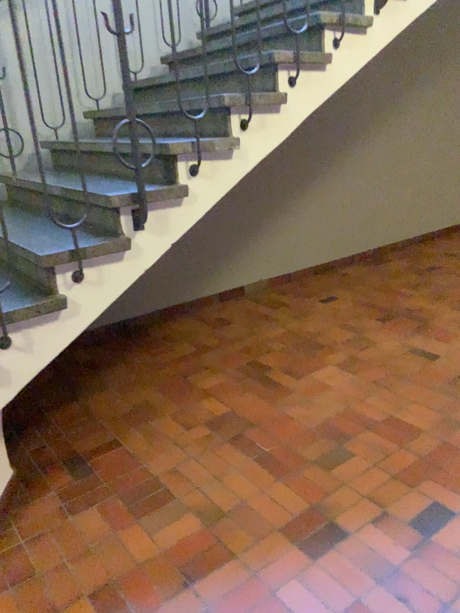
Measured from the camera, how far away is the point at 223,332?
3.86 meters

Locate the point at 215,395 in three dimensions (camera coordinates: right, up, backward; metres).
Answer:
(-0.08, -0.56, -3.01)

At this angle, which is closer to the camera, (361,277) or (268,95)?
(268,95)

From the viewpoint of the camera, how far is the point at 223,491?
2.23 m

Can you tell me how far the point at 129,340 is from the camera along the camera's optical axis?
3.82 m

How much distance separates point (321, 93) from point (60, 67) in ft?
5.93

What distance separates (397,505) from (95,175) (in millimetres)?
2028

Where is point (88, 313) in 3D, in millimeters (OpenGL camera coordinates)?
(-549, -54, -1995)

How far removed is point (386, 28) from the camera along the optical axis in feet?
8.50

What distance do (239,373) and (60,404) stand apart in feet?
3.61

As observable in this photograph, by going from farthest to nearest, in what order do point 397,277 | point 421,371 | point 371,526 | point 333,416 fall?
point 397,277, point 421,371, point 333,416, point 371,526

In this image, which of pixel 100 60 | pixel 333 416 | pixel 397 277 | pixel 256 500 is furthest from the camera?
pixel 397 277

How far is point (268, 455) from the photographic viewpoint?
245 cm

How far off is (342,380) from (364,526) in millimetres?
1167

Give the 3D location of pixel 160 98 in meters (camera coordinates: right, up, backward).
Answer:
(-0.39, 1.14, -2.87)

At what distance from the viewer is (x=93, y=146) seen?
9.39 ft

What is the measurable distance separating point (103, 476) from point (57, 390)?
95cm

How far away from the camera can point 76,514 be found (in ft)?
7.02

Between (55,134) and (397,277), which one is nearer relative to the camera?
(55,134)

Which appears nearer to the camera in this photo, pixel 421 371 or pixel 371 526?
pixel 371 526

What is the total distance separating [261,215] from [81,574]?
3.44 metres

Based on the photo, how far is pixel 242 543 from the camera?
196cm

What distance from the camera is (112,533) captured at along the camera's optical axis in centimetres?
203
